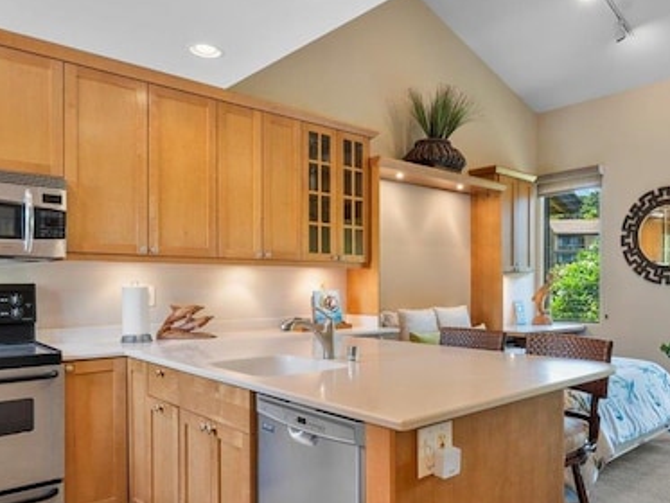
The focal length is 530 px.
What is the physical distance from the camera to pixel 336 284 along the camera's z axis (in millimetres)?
4484

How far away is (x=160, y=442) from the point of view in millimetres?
2504

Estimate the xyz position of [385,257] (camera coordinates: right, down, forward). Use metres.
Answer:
(0.50, 0.07, 4.99)

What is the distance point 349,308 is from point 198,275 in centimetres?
128

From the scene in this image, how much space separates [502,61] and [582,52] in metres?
0.90

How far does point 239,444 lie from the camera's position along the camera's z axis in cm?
188

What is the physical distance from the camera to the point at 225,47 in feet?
10.3

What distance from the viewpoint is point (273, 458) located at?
1713 millimetres

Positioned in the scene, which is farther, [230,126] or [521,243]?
[521,243]

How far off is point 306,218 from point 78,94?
4.94 feet

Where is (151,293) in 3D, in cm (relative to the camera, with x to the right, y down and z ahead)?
(-113, 28, 362)

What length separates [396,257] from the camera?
200 inches

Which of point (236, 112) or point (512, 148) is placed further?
point (512, 148)

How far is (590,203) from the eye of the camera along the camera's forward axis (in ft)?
19.2

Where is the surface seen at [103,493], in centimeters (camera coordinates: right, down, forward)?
(-114, 123, 284)

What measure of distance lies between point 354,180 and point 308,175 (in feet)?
1.56

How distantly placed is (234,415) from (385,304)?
3.13 metres

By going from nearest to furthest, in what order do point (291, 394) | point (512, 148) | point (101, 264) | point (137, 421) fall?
point (291, 394), point (137, 421), point (101, 264), point (512, 148)

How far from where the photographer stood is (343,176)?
422 cm

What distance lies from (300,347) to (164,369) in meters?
0.63

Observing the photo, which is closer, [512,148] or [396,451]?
[396,451]

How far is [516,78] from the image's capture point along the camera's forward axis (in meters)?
6.02

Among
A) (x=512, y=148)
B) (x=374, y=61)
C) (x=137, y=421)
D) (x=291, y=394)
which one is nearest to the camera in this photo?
(x=291, y=394)
